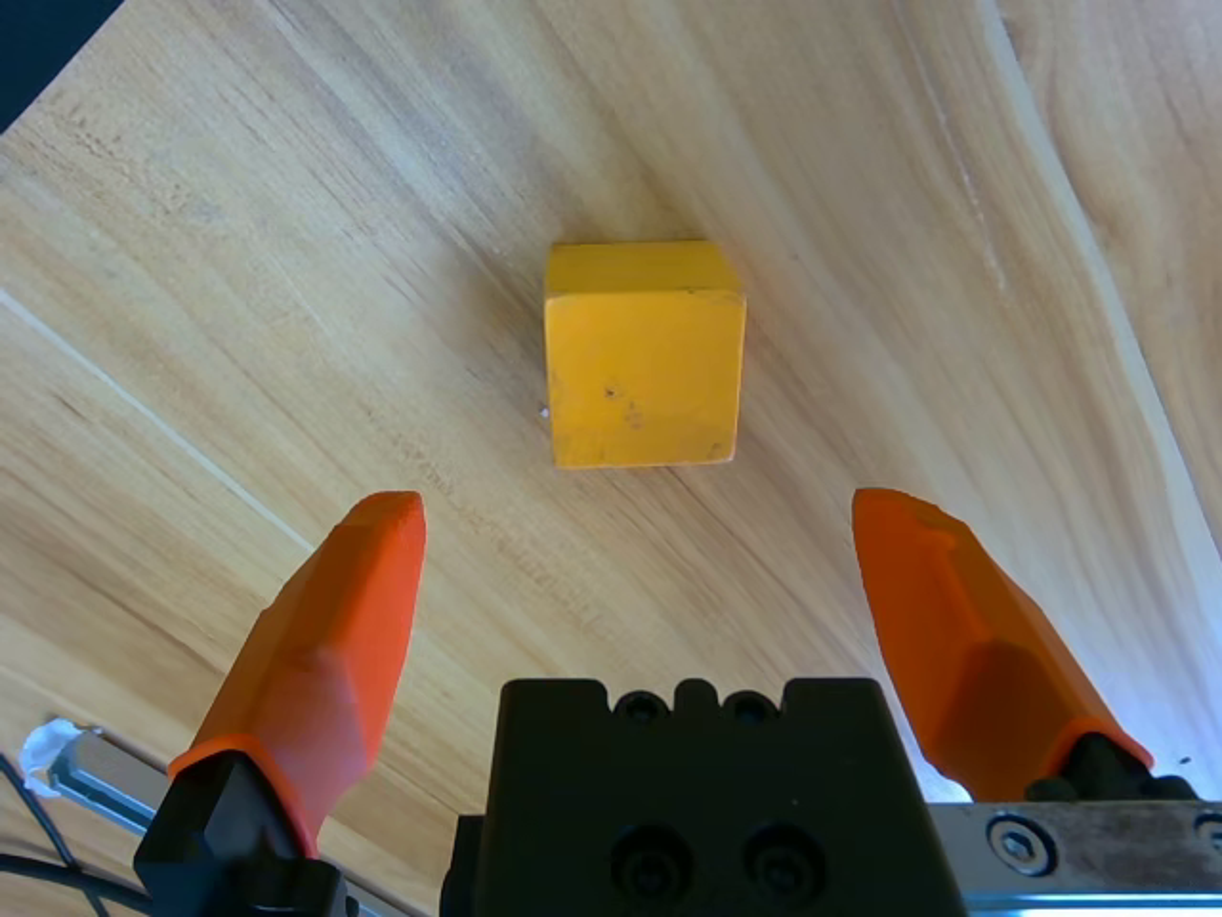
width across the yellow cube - 1.6 inches
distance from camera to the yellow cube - 6.1 inches
